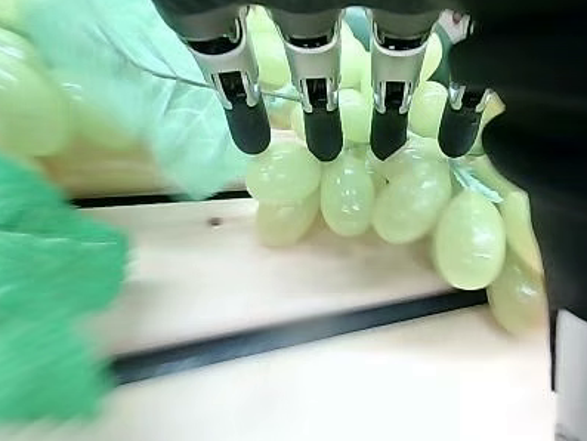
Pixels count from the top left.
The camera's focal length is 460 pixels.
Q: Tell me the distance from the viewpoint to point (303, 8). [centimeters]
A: About 8.3 cm
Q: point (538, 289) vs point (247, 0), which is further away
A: Point (538, 289)
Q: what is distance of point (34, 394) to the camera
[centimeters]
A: About 12.6 cm
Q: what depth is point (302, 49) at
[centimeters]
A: About 13.5 cm
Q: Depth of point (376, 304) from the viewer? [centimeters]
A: About 18.1 cm
